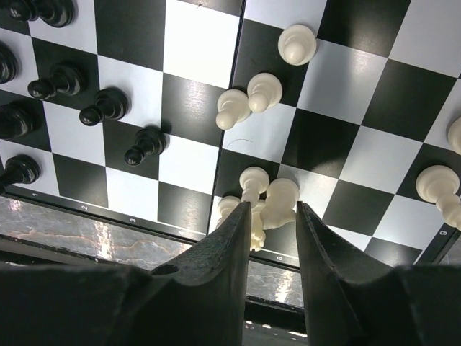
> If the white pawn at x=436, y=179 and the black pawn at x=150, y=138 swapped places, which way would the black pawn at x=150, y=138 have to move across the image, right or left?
right
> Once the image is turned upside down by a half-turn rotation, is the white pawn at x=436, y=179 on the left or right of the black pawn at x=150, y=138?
left
